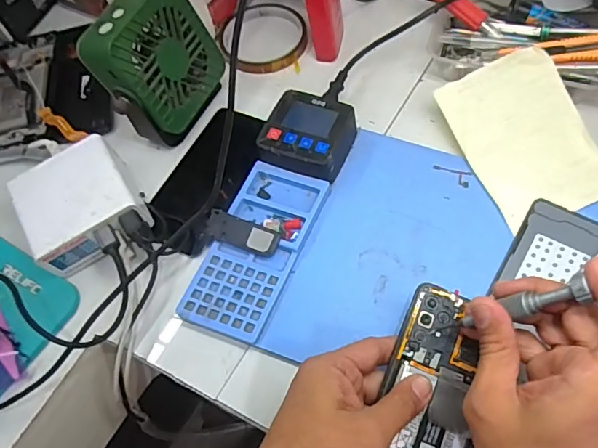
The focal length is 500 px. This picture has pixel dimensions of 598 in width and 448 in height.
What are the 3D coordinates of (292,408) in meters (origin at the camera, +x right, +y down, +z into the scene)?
(-0.003, 0.108, 0.289)

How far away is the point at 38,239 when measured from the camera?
0.421 meters

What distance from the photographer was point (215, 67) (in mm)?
501

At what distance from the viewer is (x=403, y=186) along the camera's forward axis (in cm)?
43.5

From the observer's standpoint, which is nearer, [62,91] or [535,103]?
[535,103]

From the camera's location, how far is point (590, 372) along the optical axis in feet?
0.754

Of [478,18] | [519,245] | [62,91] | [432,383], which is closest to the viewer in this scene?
[432,383]

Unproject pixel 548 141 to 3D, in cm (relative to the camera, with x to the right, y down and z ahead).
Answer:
(21.8, -7.1, 42.2)

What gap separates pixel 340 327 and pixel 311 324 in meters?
0.023

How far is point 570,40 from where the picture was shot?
17.53 inches

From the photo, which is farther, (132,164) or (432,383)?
(132,164)

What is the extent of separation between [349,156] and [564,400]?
0.933ft

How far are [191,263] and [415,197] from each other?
196 mm

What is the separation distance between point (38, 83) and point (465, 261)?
45.0 centimetres

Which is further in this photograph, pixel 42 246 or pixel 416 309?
pixel 42 246

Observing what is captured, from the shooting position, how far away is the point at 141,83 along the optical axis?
441 millimetres

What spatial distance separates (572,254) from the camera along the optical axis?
0.376 m

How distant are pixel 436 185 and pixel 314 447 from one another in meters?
0.253

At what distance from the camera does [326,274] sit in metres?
0.401

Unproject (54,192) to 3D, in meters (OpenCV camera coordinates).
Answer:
(-0.191, -0.023, 0.435)

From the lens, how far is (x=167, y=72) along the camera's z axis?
461mm

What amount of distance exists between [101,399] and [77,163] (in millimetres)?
201

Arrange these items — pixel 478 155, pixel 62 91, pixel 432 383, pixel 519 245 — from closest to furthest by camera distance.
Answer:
pixel 432 383, pixel 519 245, pixel 478 155, pixel 62 91
